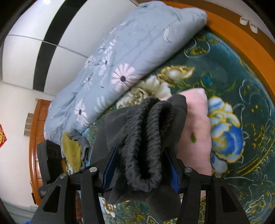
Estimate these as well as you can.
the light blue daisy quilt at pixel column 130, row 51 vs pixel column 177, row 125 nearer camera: Pixel column 177, row 125.
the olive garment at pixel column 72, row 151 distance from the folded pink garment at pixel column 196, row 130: 83.8 centimeters.
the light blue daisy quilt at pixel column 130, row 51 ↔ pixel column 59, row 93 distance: 142.0 centimeters.
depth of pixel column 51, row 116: 104.4 centimeters.
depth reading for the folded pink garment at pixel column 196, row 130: 17.7 centimeters.
